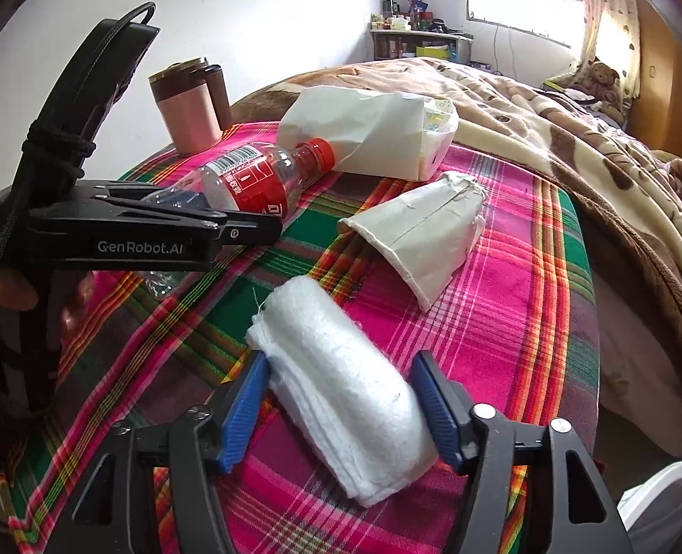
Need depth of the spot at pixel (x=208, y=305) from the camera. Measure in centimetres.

Approximately 15.4 centimetres

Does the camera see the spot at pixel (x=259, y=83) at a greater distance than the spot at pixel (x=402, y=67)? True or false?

True

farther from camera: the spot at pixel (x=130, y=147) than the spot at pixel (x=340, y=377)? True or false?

True

